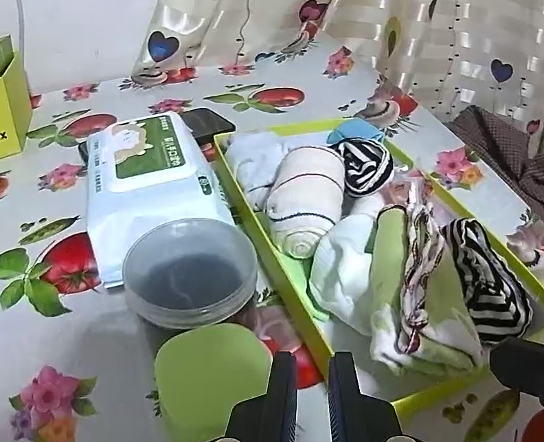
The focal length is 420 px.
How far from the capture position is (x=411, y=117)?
0.45m

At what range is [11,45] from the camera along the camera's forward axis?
18.43 inches

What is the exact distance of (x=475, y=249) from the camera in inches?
9.91

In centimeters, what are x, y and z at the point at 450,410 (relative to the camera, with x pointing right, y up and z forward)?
(9.9, -10.5, 20.4)

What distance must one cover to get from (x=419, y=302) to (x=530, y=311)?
11.6 cm

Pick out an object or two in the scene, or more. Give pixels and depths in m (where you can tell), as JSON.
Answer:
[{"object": "cream rolled towel", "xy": [304, 196], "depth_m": 0.263}, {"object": "clear lidded jar", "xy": [191, 271]}, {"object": "green cup", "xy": [211, 381], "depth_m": 0.157}, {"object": "white cloth", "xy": [342, 258], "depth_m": 0.227}, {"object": "shallow lime-green tray", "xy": [266, 244]}]

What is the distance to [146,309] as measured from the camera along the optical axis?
0.19 m

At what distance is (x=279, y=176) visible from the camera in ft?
0.94

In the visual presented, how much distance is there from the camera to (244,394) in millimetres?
153

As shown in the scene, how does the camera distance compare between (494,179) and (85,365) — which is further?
(494,179)

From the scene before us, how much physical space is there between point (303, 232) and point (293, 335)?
62 mm

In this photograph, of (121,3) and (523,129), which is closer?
(121,3)

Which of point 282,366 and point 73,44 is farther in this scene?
point 73,44

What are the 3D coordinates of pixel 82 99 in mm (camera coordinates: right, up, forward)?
(-278, 181, 558)

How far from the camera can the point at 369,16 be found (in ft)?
2.10

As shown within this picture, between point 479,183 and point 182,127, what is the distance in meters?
0.27

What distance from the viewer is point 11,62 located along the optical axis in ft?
1.40

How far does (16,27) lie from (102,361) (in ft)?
1.76
